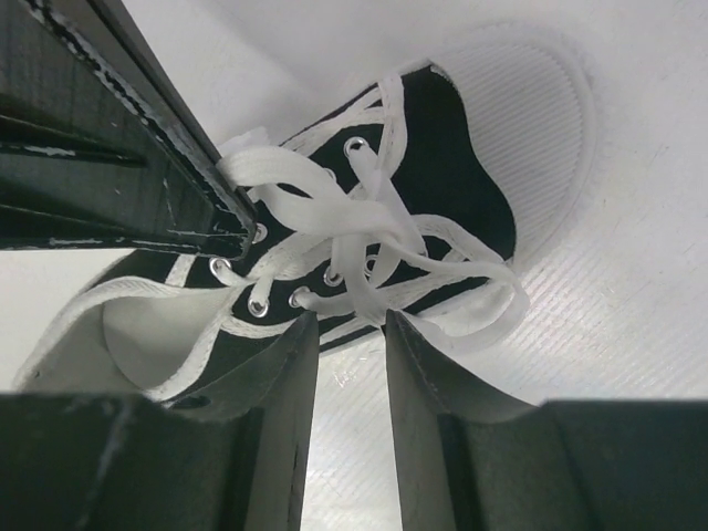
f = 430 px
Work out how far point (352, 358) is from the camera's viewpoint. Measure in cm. 21.7 centimetres
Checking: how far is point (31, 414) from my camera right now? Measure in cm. 3.3 centimetres
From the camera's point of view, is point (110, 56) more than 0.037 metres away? yes
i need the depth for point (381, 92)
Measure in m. 0.149 metres
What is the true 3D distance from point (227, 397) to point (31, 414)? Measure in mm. 45 millimetres
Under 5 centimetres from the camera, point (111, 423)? yes
